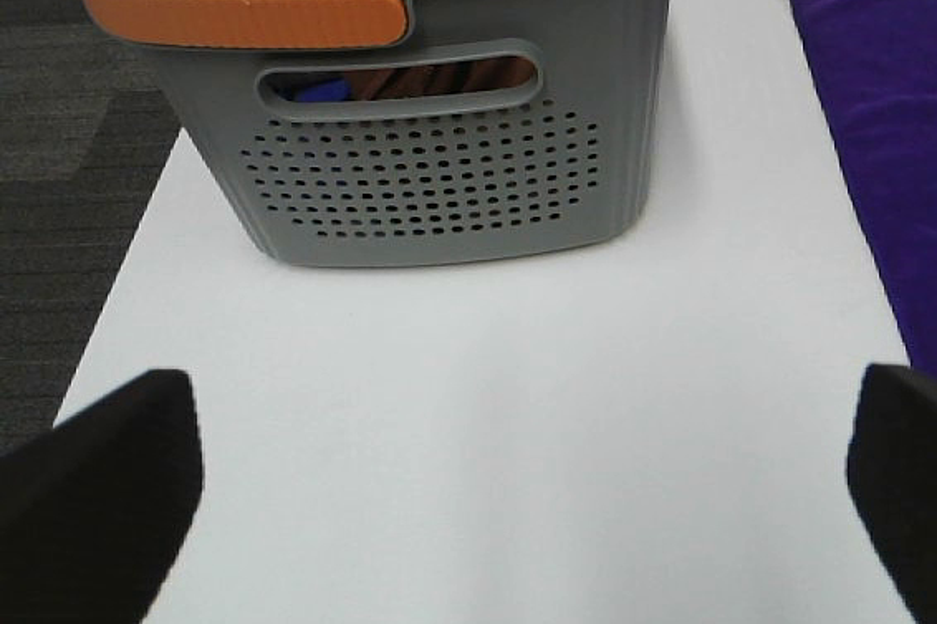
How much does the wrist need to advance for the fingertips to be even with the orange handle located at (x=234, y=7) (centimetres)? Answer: about 23.4 cm
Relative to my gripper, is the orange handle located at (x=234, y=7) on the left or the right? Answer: left
